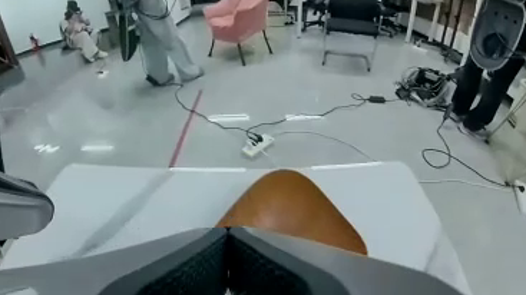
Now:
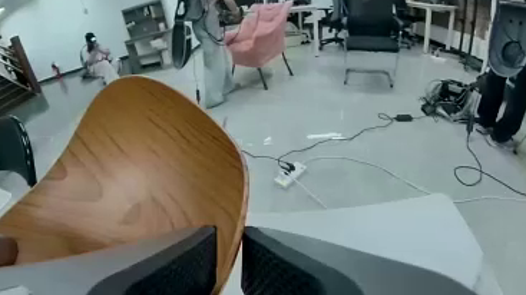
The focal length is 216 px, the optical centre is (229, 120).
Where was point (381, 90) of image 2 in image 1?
[358, 73]
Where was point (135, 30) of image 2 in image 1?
[116, 2]
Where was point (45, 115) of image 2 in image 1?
[21, 86]
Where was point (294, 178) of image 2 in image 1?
[261, 149]
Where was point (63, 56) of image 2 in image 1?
[42, 27]
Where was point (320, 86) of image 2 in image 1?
[298, 65]
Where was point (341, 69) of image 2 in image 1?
[321, 50]
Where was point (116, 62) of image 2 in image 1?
[96, 34]
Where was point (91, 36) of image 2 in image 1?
[73, 4]
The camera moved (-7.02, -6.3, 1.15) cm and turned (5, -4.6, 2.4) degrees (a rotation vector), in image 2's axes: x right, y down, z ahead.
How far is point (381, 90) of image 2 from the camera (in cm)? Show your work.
Match in image 1: (358, 73)
Lens distortion: too large to triangulate
Estimated depth ≈ 180.1 cm
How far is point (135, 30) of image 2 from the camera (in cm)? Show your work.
Match in image 1: (116, 2)
Lens distortion: too large to triangulate
Estimated depth ≈ 387.7 cm
